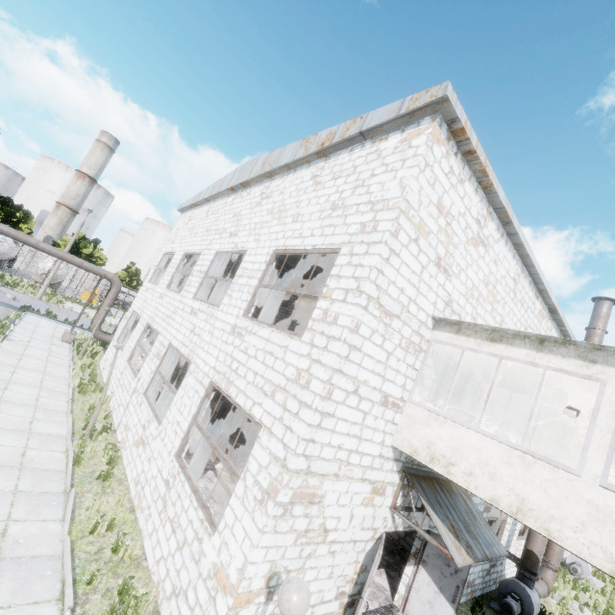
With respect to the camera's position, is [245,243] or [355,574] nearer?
[355,574]

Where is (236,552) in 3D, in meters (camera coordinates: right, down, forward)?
(-1.18, 4.07, 5.12)

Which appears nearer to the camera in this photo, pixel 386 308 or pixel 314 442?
pixel 314 442

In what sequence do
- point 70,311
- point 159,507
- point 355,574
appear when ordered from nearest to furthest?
point 355,574
point 159,507
point 70,311

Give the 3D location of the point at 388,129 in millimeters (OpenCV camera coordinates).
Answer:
(1880, -4128, 7121)

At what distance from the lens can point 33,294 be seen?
30812 millimetres

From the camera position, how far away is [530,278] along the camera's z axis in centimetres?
1045

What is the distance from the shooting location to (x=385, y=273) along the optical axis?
5879 millimetres

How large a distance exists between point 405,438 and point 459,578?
4.97 meters

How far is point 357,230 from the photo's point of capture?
6457mm

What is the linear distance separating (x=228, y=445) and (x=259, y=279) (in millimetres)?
9288

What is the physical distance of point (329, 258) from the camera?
18828 millimetres

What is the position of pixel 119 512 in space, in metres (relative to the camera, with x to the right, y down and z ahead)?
(-4.78, 5.22, 7.83)

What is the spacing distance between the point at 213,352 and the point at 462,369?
692 centimetres

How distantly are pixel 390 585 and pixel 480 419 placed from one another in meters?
7.05

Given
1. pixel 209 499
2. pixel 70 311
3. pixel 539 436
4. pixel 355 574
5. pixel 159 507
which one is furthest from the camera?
pixel 70 311

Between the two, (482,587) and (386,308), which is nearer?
(386,308)

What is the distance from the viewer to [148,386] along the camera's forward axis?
1150 cm

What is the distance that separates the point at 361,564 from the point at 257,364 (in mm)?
4911

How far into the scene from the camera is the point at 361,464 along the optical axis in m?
6.23

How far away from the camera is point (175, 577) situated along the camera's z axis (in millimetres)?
5938

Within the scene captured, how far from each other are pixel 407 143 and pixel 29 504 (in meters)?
11.5

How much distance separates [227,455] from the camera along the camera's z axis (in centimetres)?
1310
